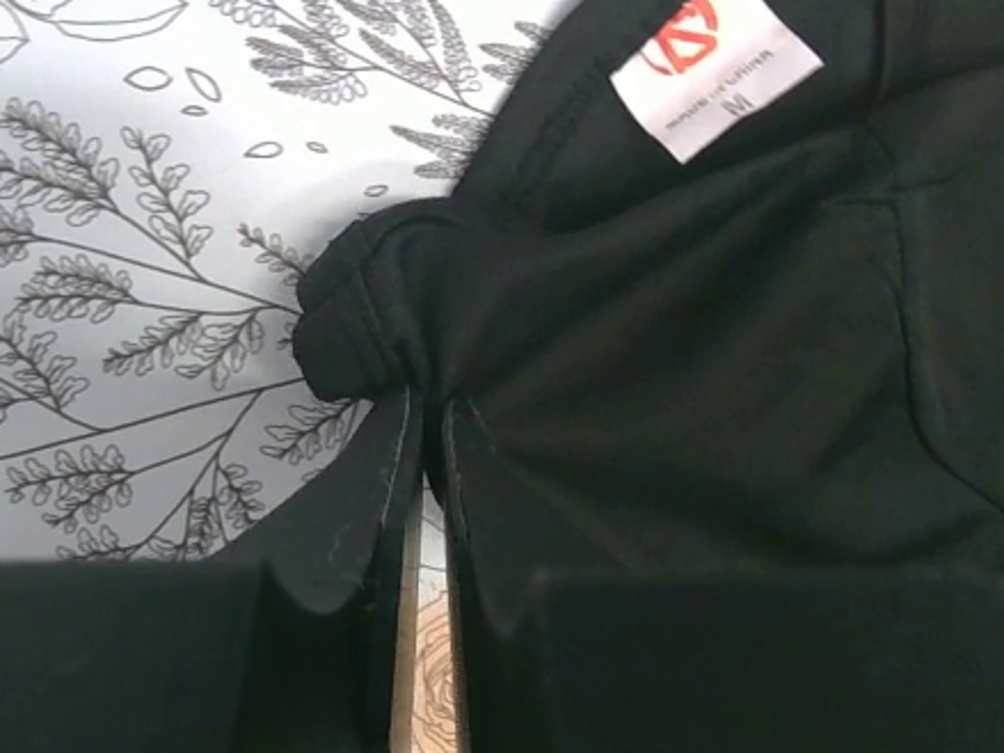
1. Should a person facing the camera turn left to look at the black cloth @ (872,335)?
Yes
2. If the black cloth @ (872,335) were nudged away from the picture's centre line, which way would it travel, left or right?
Right
